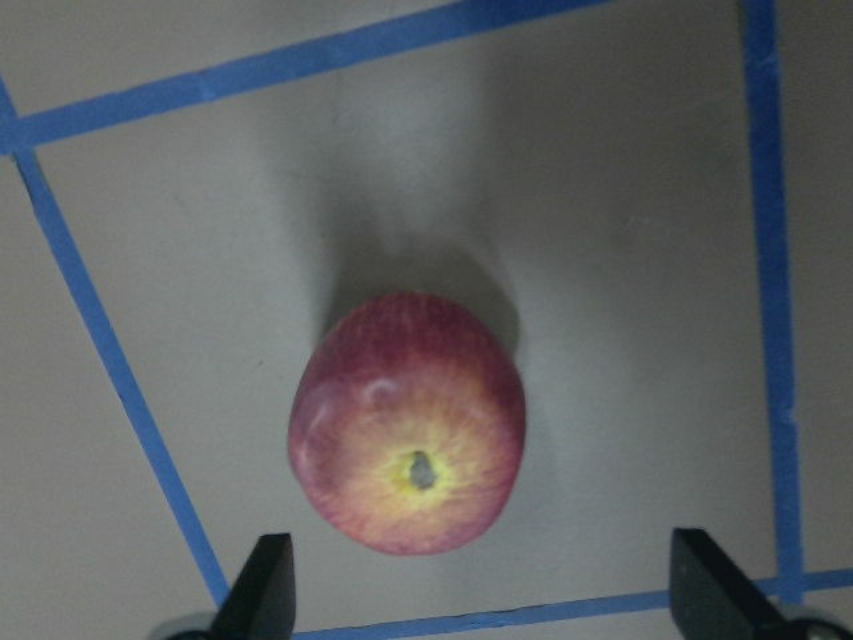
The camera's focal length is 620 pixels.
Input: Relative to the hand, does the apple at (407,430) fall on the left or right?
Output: left
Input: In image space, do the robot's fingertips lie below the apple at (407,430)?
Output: yes
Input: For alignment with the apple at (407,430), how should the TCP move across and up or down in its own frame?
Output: 1.9 cm left, 2.7 cm up
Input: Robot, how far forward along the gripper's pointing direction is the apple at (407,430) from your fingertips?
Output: 1.2 cm
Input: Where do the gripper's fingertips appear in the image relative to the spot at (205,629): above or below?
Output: above
